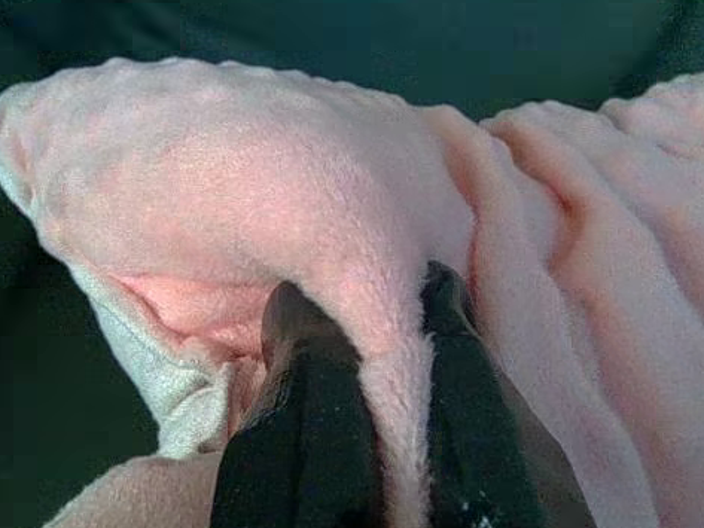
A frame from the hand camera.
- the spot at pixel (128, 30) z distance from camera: 42.9cm
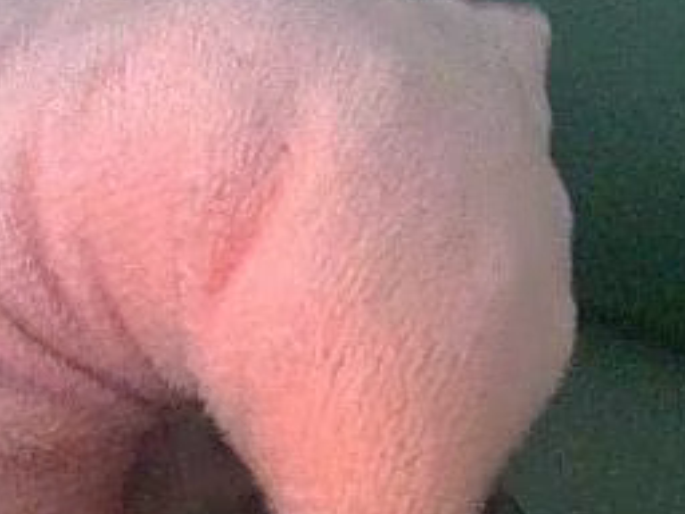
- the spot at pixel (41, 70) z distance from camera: 9.5cm
